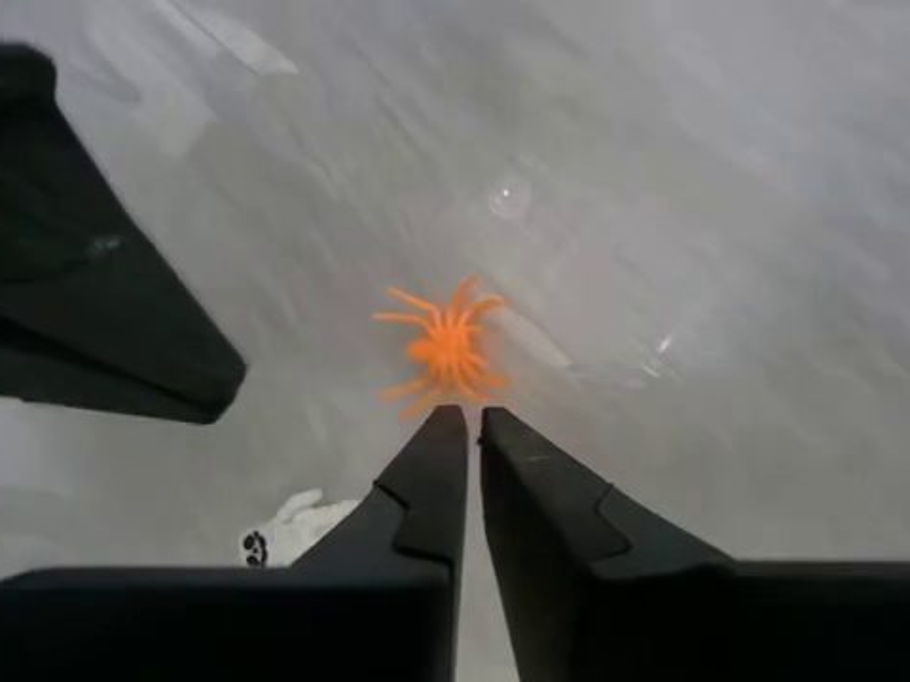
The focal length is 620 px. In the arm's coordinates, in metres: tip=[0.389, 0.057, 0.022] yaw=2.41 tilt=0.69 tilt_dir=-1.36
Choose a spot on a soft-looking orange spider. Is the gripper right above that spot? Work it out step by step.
Soft-looking orange spider: at (444, 349)
Going straight down, the gripper lands at: (542, 428)
Offset right in the picture: about -0.023 m
Offset up in the picture: about 0.017 m
Picture right, in the arm's axes = (cos(yaw), sin(yaw)) = (cos(2.41), sin(2.41)) = (-0.744, 0.668)
Picture up, in the arm's axes = (-sin(yaw), cos(yaw)) = (-0.668, -0.744)
Move = offset right * picture right + offset up * picture up = -0.023 * (-0.744, 0.668) + 0.017 * (-0.668, -0.744) = (0.006, -0.028) m
Goal = tip + move = (0.389, 0.057) + (0.006, -0.028) = (0.395, 0.029) m
Distance to move = sqrt(0.006^2 + (-0.028)^2) = 0.029 m
Lined up (within 0.02 m)? 0.029 >= 0.02, so no
